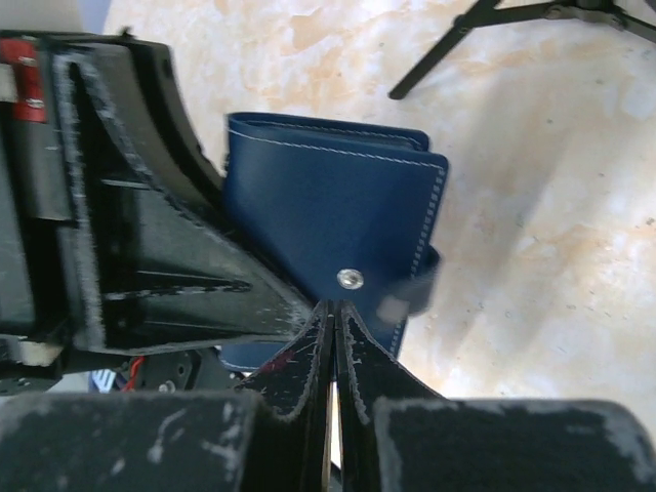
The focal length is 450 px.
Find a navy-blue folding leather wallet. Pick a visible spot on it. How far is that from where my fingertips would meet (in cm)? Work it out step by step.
Where the fingertips would meet: pixel (335, 310), depth: about 14.9 cm
Navy-blue folding leather wallet: pixel (333, 183), depth: about 14.7 cm
Ahead = object depth - fingertip depth = 14.7 - 14.9 = -0.2 cm
Right of the fingertips: about -0.1 cm
Down from the fingertips: about -4.2 cm
Straight-line distance = sqrt(ahead^2 + right^2 + down^2) = sqrt((-0.2)^2 + (-0.1)^2 + (-4.2)^2) = 4.2 cm
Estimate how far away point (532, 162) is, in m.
0.215
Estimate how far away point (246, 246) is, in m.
0.154
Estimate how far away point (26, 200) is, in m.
0.126
